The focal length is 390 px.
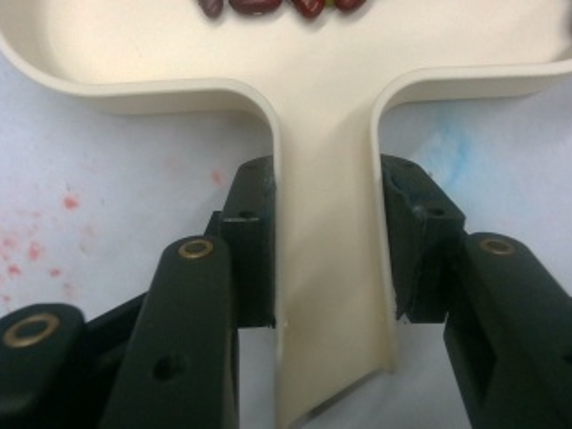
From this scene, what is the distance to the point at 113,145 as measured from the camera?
0.123 meters

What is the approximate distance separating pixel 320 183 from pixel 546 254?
6.7 centimetres

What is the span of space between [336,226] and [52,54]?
93mm

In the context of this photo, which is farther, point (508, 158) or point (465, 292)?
point (508, 158)

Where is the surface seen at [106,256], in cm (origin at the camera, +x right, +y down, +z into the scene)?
(-5.3, 1.3, 11.9)

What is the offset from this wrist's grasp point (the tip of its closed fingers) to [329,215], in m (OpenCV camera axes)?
(0.001, 0.005, -0.008)

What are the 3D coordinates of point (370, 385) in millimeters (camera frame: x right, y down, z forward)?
(21, 42, 94)

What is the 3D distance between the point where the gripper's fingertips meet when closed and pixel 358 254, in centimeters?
1.9

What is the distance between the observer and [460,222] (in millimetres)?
72

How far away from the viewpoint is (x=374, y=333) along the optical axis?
0.094m

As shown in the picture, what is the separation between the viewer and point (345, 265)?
9.7 centimetres

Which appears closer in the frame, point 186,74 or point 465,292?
point 465,292

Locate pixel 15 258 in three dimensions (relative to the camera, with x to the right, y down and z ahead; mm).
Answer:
(-82, 13, 121)

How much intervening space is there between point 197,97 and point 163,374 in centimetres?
7.0

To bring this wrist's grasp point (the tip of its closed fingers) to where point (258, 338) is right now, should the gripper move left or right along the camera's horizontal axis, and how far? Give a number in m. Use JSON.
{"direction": "left", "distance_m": 0.017}

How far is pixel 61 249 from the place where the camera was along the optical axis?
4.74 inches

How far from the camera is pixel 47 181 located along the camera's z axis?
0.124 metres

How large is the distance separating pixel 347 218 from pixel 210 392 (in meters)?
0.062

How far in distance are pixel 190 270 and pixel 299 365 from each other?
4.2 centimetres

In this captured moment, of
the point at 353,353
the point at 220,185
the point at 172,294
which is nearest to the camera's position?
the point at 172,294

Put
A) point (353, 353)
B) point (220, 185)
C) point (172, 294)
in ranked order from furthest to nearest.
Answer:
point (220, 185), point (353, 353), point (172, 294)

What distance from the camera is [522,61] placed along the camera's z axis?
0.102 meters

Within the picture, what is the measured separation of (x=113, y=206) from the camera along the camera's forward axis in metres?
0.120

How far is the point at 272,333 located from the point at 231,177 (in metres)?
0.047

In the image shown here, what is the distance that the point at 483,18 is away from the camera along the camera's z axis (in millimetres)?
105

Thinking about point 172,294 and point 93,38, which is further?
point 93,38

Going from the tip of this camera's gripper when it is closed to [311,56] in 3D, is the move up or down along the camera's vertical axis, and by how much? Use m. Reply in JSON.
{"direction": "up", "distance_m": 0.040}
